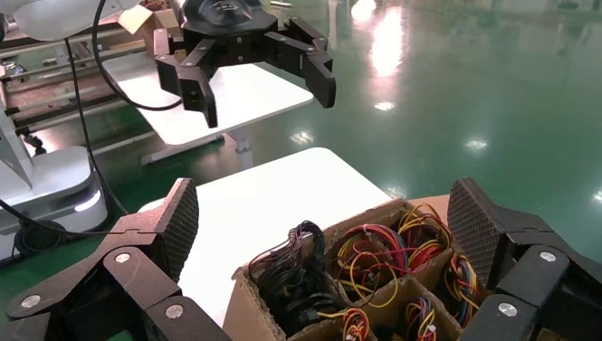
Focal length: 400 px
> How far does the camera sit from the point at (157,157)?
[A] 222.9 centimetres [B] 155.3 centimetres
A
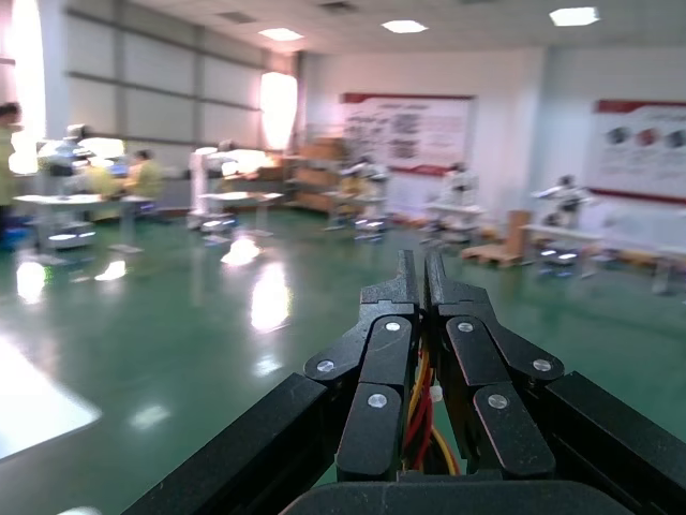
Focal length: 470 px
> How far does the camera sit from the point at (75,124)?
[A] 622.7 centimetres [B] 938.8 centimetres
A
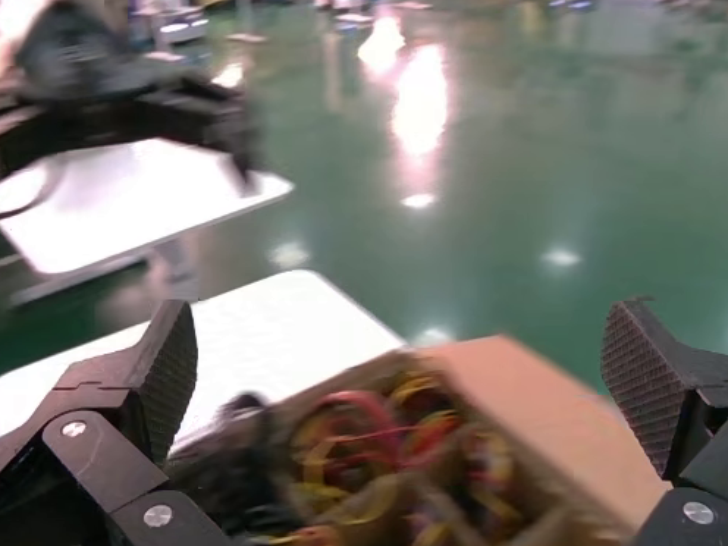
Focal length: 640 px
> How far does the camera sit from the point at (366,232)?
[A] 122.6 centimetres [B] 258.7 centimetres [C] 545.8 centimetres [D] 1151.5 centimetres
B
